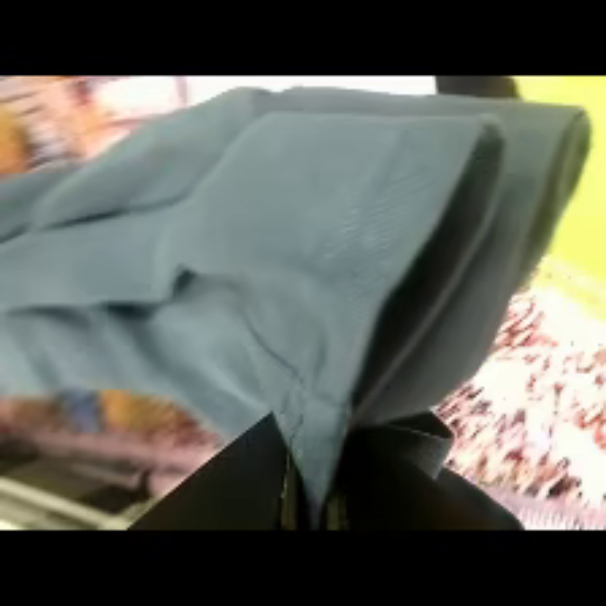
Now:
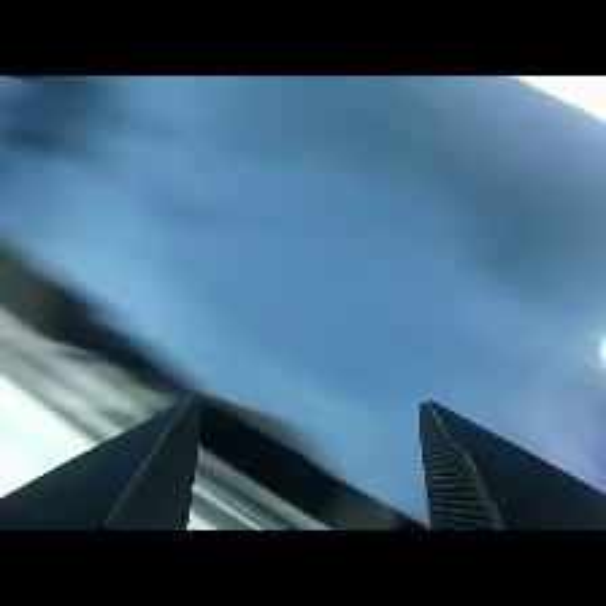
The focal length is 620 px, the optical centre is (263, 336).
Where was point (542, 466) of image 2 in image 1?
on the gripper
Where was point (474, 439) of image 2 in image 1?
on the gripper
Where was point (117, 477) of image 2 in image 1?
on the gripper
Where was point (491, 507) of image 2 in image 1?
on the gripper
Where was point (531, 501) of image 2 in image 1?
on the gripper
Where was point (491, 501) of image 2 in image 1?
on the gripper
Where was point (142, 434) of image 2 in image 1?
on the gripper
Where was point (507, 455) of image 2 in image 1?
on the gripper
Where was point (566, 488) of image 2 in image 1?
on the gripper
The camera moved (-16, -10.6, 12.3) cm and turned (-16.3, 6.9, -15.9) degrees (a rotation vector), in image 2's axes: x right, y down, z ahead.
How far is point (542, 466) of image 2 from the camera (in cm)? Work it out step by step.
Same point in image 1: it moves with the camera, so can't triangulate
Depth ≈ 12.9 cm
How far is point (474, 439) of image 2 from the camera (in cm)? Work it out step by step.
Same point in image 1: it moves with the camera, so can't triangulate
Depth ≈ 14.6 cm
